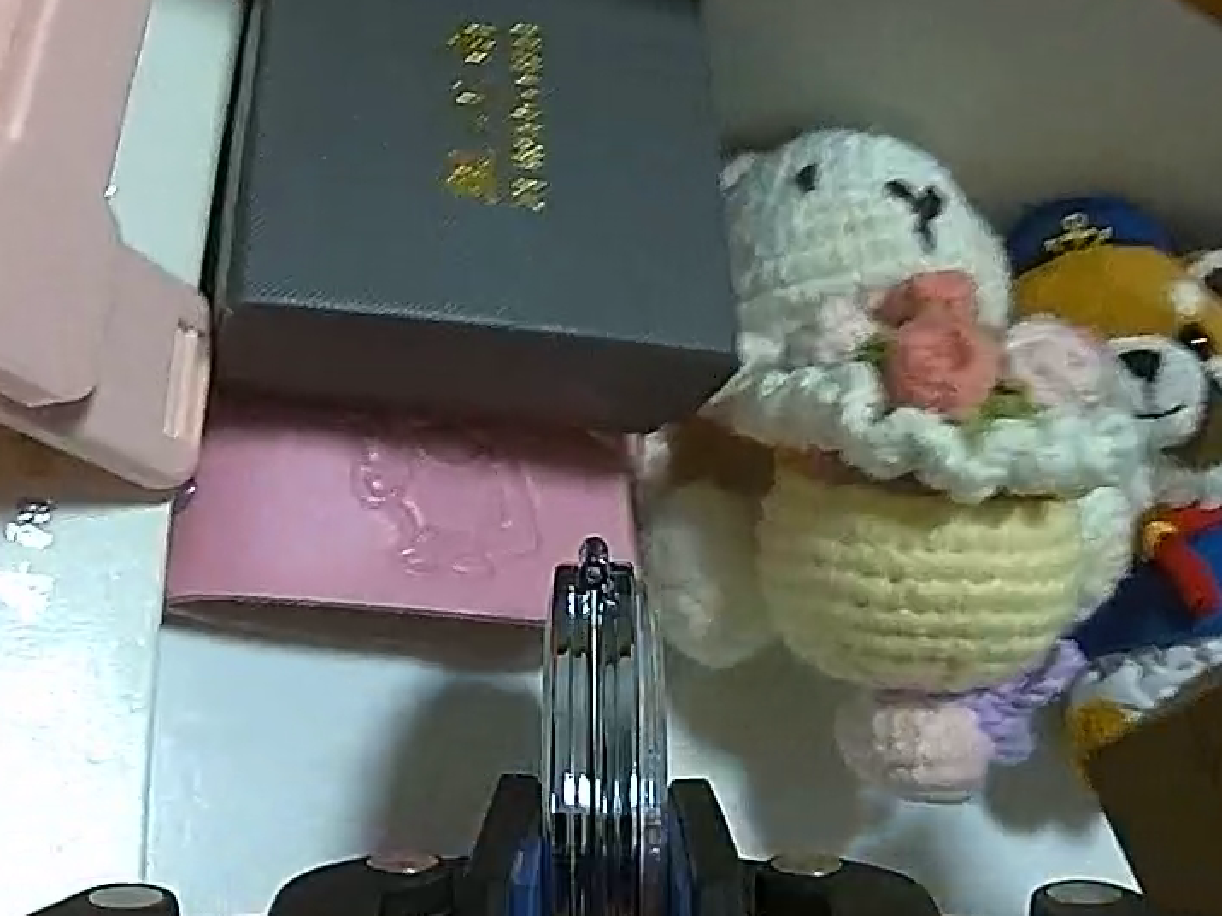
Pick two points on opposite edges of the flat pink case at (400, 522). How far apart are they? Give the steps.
Real span ≈ 2.9 cm
Endpoints: (395, 614), (407, 428)
Span in pixels = √((407 - 395)² + (614 - 428)²) = 186 px
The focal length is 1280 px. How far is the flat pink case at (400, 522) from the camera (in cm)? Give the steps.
Depth = focal length · real span / span in pixels = 1280 · 2.9 / 186 = 20.0 cm
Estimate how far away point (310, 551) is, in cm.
18.8
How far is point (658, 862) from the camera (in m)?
0.120
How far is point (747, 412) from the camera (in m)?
0.196
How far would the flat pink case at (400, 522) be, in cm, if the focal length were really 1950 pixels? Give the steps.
Depth = focal length · real span / span in pixels = 1950 · 2.9 / 186 = 30.4 cm
